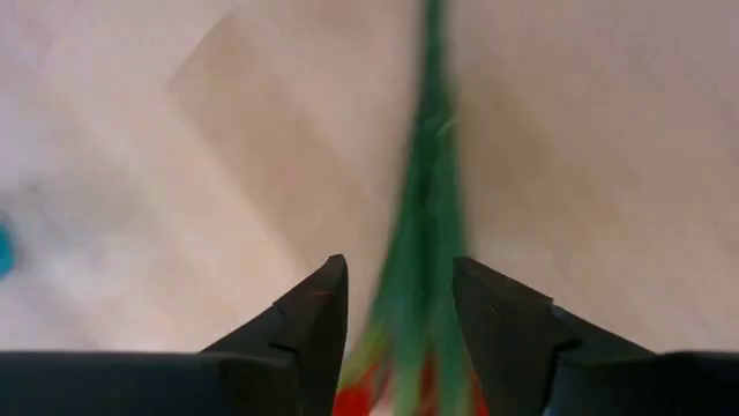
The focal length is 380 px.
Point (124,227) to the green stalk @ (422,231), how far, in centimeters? 14.9 centimeters
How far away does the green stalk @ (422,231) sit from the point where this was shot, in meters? 0.145 meters
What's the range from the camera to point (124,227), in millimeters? 186 millimeters
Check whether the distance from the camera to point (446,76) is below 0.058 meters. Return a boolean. false
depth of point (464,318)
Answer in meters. 0.103 meters
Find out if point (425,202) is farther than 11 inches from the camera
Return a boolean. false
